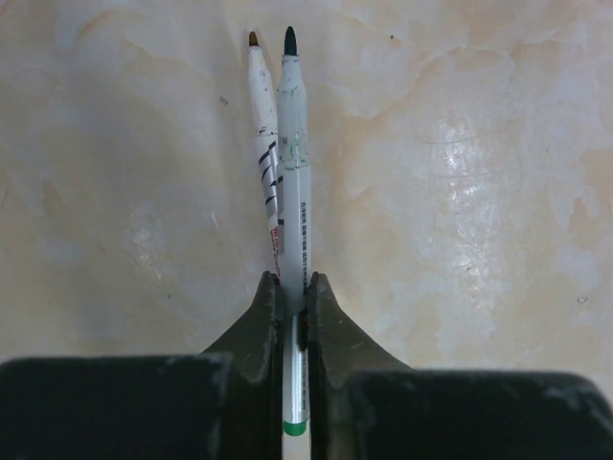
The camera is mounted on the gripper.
What's the camera depth reading for the marbled beige bench at pixel (509, 192)? Reply in plain English.

I'd say 164 mm.

What's the camera depth reading for point (253, 50)? Reply in plain English.

I'd say 138 mm.

What's the camera depth reading for point (44, 187)? Reply in plain English.

I'd say 147 mm.

What's the camera depth reading for point (56, 304)? Reply in plain English.

I'd say 160 mm.

What's the camera depth reading for point (80, 403)? Reply in plain English.

I'd say 32 mm.

What's the camera depth reading for point (596, 173)? Reply in plain English.

I'd say 165 mm.

